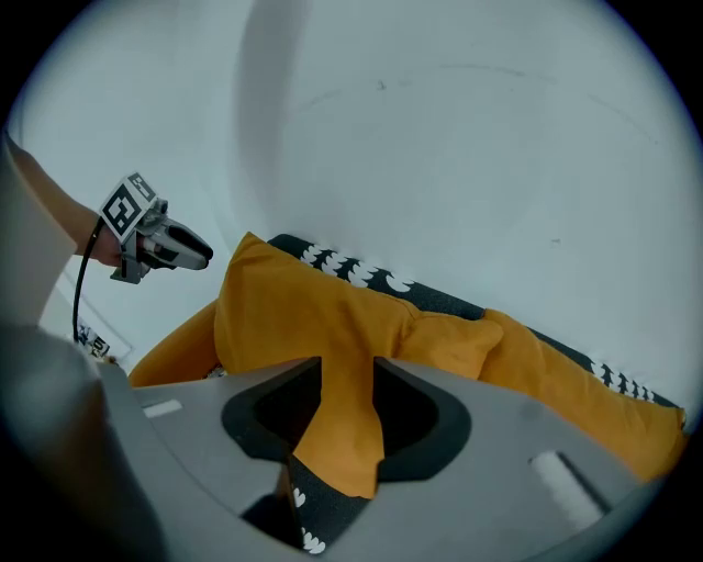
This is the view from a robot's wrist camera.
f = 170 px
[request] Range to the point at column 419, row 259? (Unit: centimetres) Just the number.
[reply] 24.3
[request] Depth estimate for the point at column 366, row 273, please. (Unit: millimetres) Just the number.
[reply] 291
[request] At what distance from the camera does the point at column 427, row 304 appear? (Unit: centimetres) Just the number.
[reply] 23.2
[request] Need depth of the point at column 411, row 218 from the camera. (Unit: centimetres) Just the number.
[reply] 21.9
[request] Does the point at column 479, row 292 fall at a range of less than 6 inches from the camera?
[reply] no
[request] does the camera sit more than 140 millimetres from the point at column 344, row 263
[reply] yes
